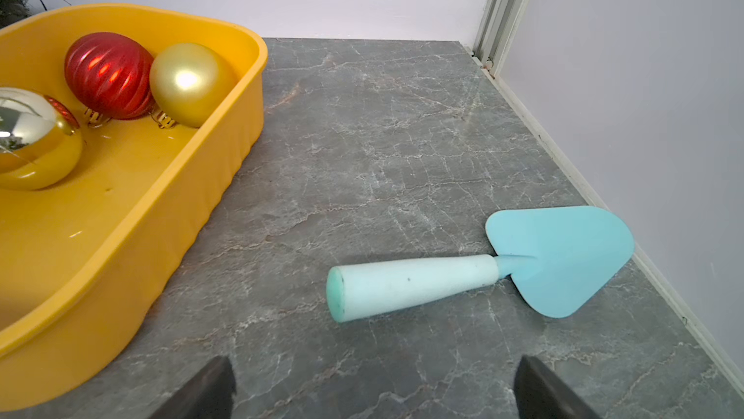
Relative to my fingers, the shiny gold bauble seen at 15,145 is on my left.
The Euclidean distance from the gripper fingertips to the red bauble seen at 106,68 is 27.1 centimetres.
The approach-axis offset between the TCP and the shiny gold bauble seen at 15,145 is 11.1 centimetres.
